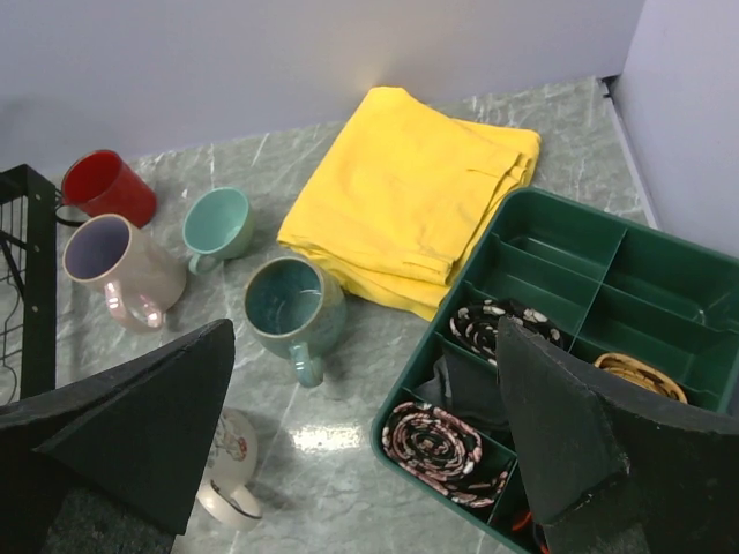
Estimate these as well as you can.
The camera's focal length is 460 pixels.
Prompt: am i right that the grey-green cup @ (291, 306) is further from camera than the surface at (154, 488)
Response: yes

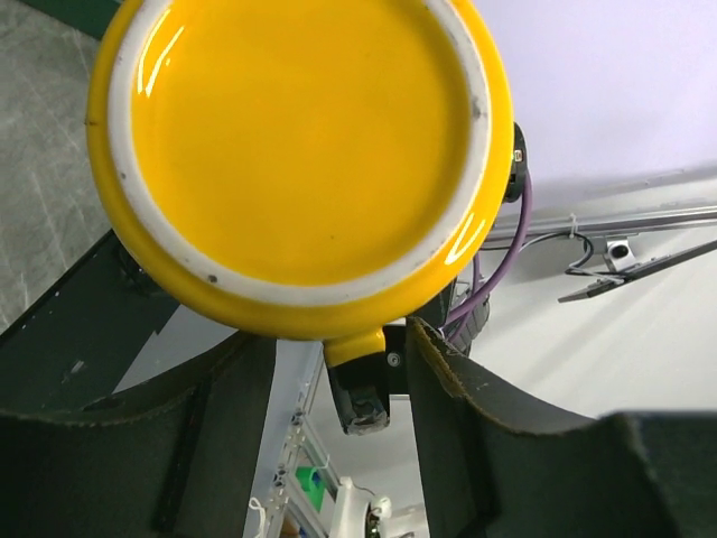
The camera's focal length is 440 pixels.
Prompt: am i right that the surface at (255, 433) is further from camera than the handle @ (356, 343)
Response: yes

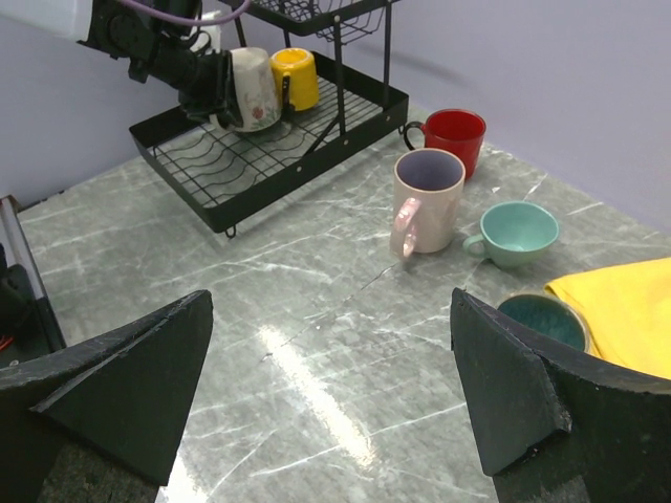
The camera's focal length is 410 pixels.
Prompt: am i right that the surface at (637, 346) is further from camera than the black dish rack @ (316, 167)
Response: no

